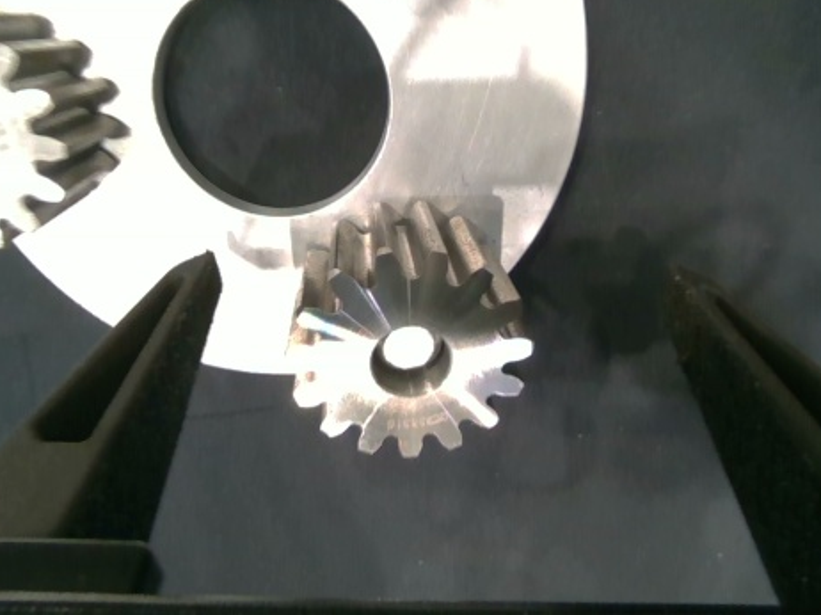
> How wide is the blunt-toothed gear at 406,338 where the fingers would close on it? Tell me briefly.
44 mm or so.
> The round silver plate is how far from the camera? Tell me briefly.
Roughly 125 mm from the viewpoint.
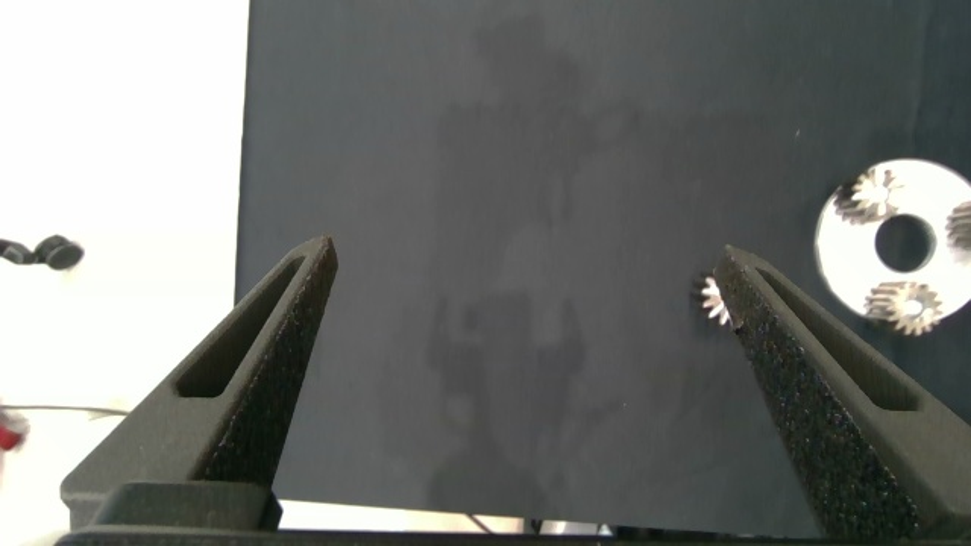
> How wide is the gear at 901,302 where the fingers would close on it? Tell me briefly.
59 mm or so.
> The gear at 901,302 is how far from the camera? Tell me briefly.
Roughly 412 mm from the viewpoint.
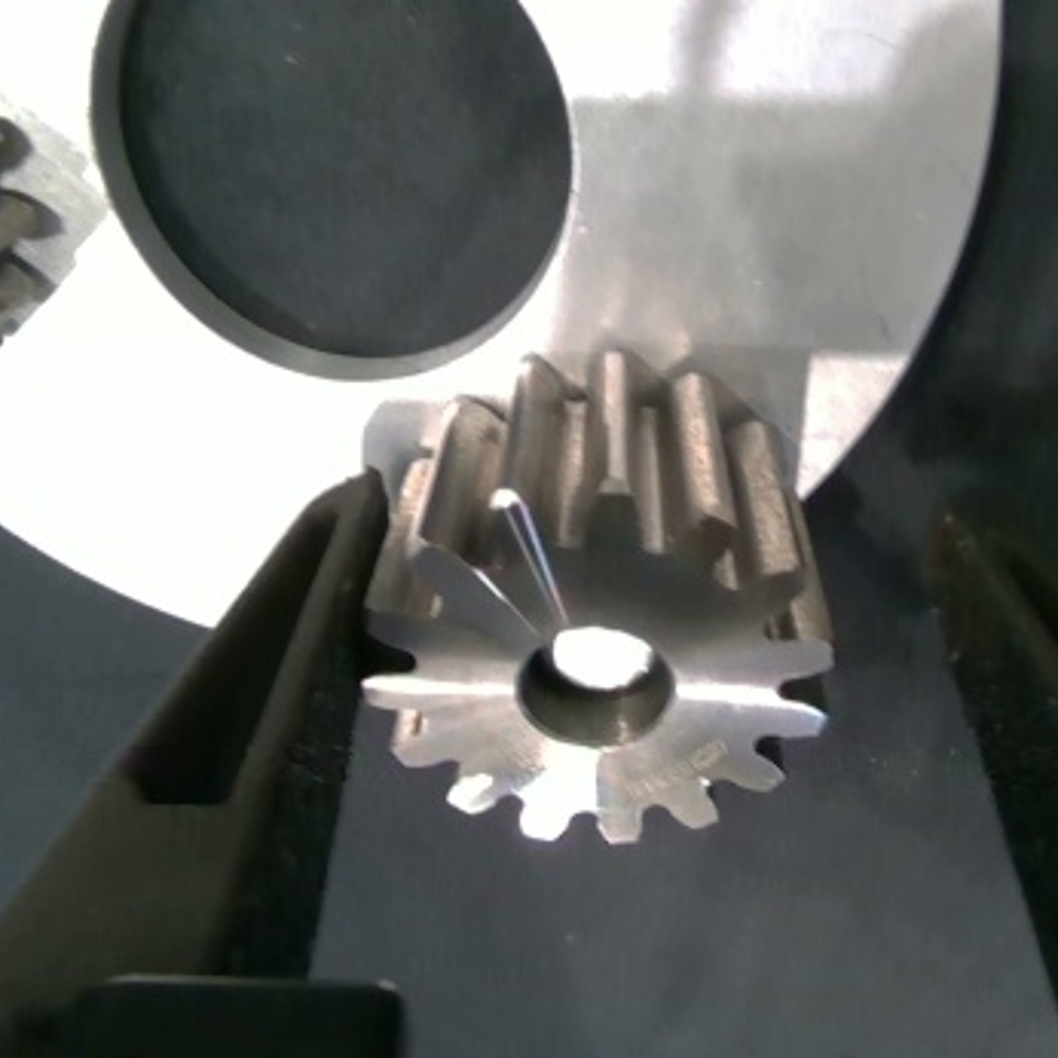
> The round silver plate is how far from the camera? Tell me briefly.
Roughly 104 mm from the viewpoint.
